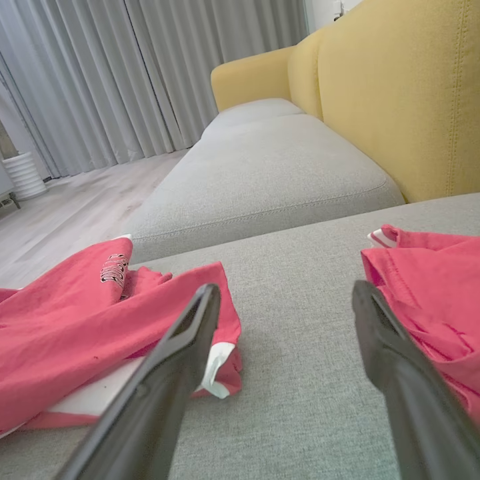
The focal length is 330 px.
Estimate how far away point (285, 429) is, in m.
0.171
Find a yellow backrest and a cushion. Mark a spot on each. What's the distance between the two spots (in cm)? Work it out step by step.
Yellow backrest: at (475, 89), depth ≈ 44.7 cm
Cushion: at (271, 177), depth ≈ 64.6 cm
Offset across the image ≈ 29.8 cm
Depth offset = 64.6 - 44.7 = 19.9 cm
Distance = √(offset across the image² + depth offset²) = √(29.8² + 19.9²) = 35.8 cm
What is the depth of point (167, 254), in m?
0.592
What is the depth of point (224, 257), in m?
0.361
